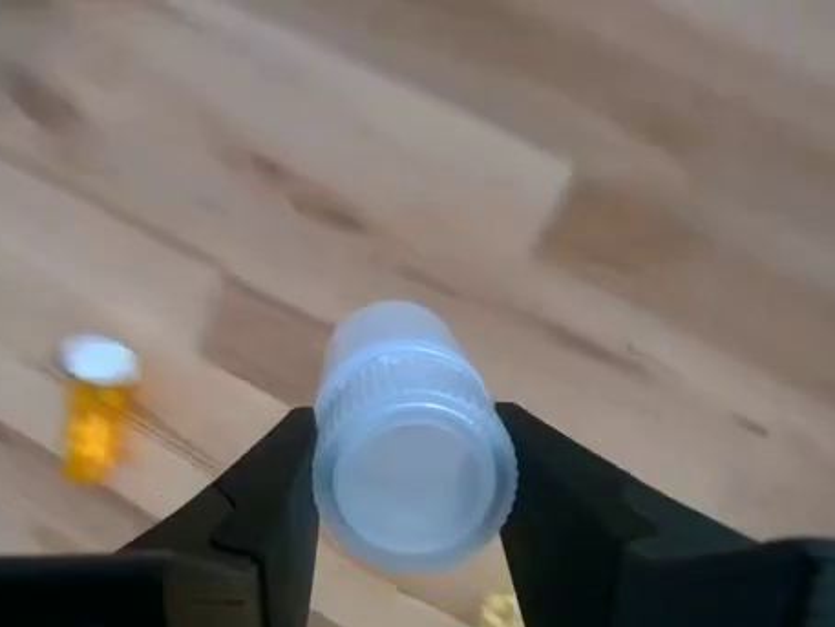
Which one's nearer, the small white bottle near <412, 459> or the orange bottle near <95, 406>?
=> the small white bottle
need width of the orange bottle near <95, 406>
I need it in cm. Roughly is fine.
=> 3 cm
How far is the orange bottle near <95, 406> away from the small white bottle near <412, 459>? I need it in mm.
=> 220 mm
